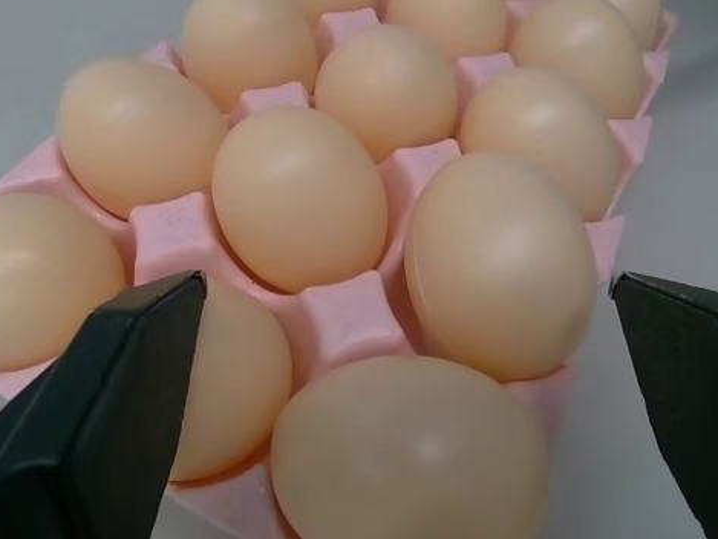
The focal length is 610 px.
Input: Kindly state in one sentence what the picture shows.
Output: The picture shows a close view of pale tan eggs seated in a pink tray, with dark gripper fingers at the sides of the frame.
Input: The eggs seen at (297, 198) are how far from the spot at (531, 31)? [inches]
Output: About 3.7 inches.
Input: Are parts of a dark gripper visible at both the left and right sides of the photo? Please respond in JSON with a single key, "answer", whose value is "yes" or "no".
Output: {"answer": "yes"}
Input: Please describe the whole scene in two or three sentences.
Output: A pink tray filled with pale tan eggs rests on a plain grey surface. Two dark gripper fingers enter the view from the left and right edges, near the closest eggs.
